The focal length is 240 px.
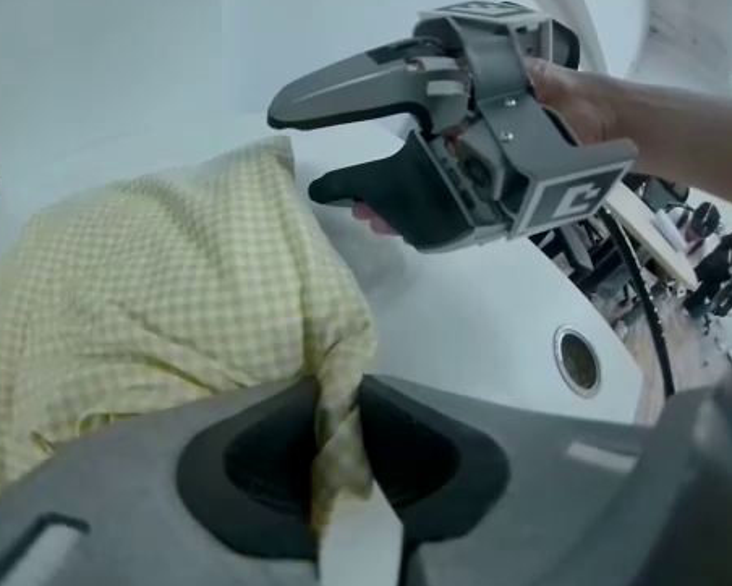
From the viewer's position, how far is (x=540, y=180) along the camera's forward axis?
0.080 m

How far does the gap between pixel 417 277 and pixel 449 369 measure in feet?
0.209

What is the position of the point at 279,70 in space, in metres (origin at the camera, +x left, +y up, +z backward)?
(0.160, 0.433, -0.338)

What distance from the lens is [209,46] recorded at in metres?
0.188

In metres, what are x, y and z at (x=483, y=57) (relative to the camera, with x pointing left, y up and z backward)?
(-0.058, 0.104, -0.076)

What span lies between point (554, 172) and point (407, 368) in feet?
0.375

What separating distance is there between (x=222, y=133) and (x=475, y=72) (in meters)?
0.318

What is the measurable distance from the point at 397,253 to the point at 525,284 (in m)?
0.122

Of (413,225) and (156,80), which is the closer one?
(413,225)

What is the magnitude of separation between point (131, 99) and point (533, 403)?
53.8 centimetres

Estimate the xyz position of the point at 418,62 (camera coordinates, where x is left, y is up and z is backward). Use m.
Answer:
(-0.030, 0.113, -0.089)

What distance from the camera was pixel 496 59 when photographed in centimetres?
7.6

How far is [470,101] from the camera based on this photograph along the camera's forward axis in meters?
0.097

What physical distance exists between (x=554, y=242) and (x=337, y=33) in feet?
2.549

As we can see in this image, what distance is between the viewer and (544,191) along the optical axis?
0.087m

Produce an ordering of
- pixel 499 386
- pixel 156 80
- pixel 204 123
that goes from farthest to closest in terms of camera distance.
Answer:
pixel 204 123 → pixel 156 80 → pixel 499 386

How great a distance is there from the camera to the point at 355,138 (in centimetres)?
30.2

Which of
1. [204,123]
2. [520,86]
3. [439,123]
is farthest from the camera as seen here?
[204,123]

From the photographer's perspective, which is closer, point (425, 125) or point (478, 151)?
point (478, 151)

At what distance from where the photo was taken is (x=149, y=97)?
191 mm

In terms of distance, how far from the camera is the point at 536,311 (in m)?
0.187

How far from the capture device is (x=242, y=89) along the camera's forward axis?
11.08 inches

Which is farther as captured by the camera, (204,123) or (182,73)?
(204,123)
